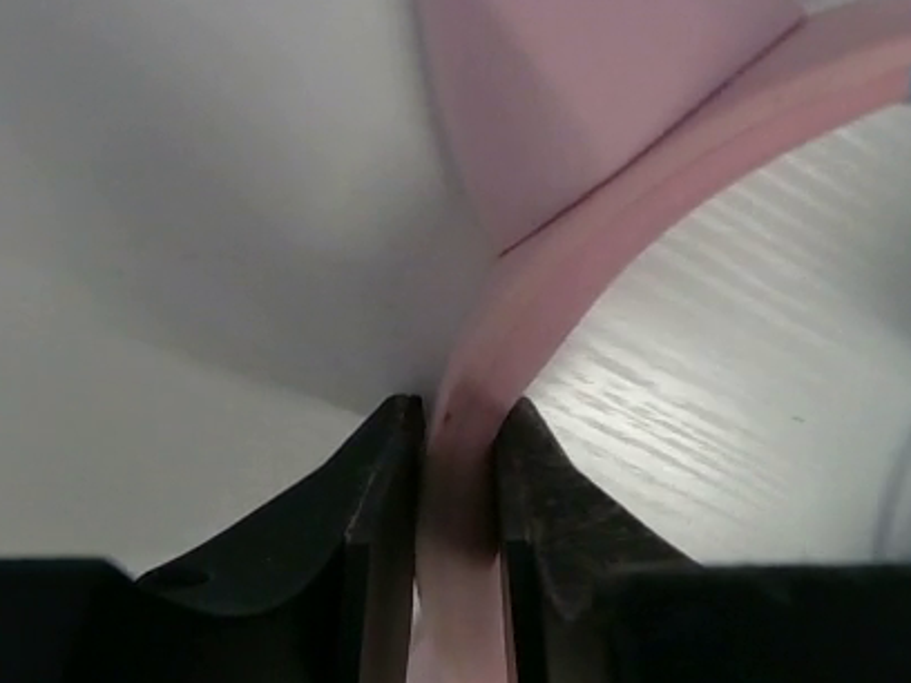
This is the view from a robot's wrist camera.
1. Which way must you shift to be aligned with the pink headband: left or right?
right
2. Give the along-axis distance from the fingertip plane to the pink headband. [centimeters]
about 1.9 cm
